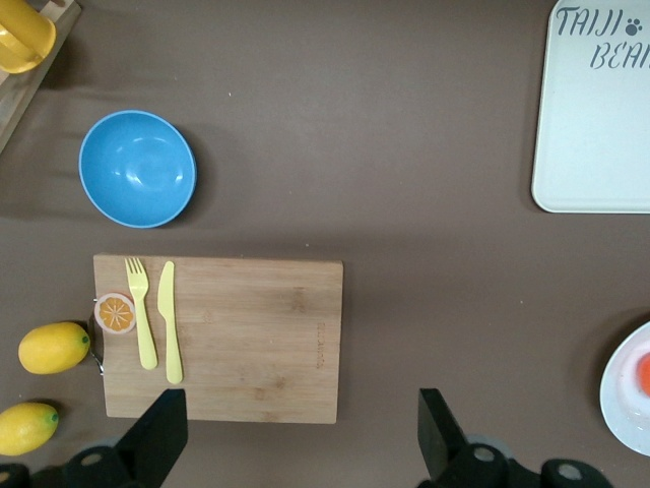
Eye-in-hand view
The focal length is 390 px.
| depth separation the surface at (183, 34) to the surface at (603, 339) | 3.2 inches. |
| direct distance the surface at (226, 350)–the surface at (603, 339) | 21.1 inches. |
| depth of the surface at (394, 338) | 21.9 inches. |
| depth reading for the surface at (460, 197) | 20.5 inches. |
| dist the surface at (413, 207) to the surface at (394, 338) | 7.3 inches. |
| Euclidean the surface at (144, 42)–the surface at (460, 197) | 17.5 inches. |
